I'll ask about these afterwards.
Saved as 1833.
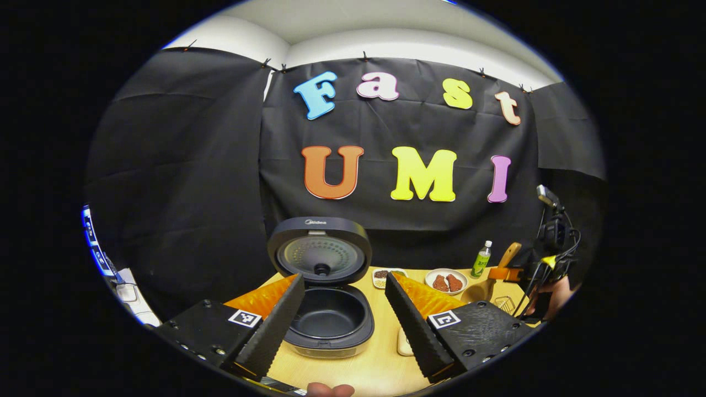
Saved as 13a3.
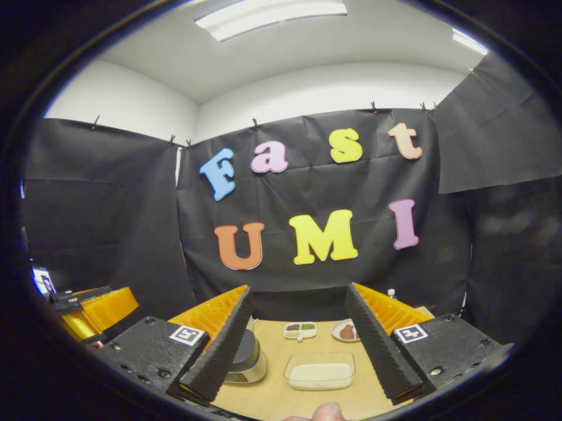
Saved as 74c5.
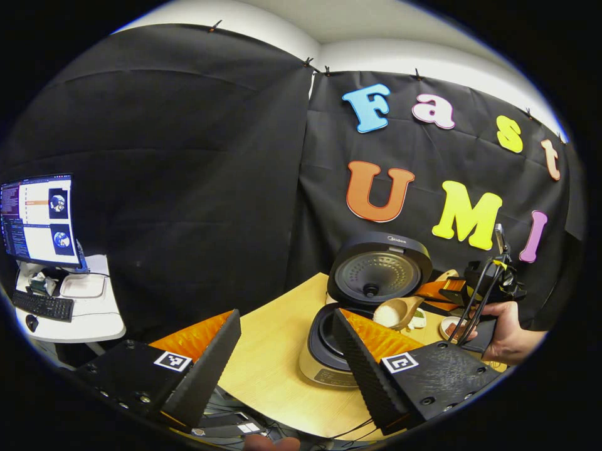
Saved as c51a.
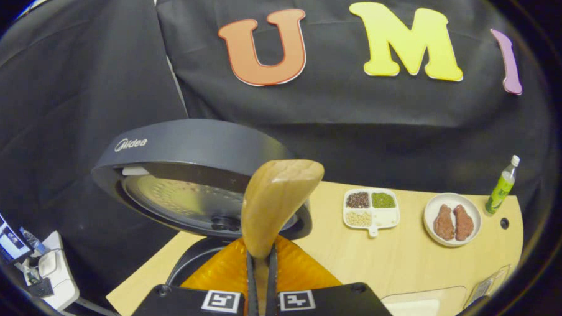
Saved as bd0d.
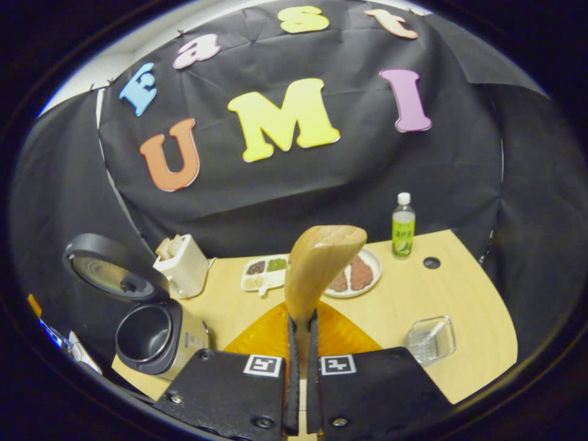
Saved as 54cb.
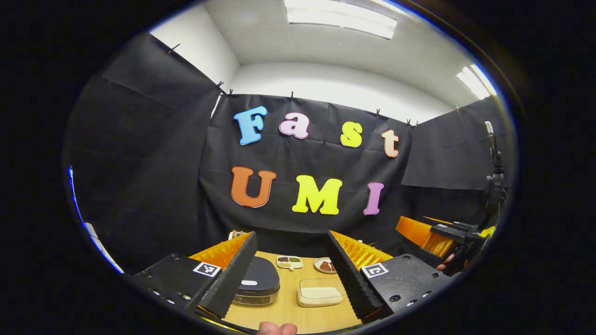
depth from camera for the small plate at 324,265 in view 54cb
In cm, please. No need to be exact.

roughly 68 cm

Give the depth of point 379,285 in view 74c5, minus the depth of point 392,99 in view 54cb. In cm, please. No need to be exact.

-95 cm

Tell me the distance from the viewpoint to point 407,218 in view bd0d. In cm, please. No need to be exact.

roughly 47 cm

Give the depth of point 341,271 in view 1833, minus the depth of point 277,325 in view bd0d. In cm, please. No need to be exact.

30 cm

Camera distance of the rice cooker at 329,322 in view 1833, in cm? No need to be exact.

roughly 37 cm

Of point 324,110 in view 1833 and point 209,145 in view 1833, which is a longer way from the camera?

point 324,110 in view 1833

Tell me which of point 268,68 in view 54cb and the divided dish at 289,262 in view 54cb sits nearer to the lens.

the divided dish at 289,262 in view 54cb

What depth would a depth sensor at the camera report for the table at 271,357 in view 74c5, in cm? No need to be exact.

roughly 39 cm

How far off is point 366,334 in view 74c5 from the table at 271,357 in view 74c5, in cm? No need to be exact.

roughly 43 cm

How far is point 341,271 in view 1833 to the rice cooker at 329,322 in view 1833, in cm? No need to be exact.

roughly 19 cm

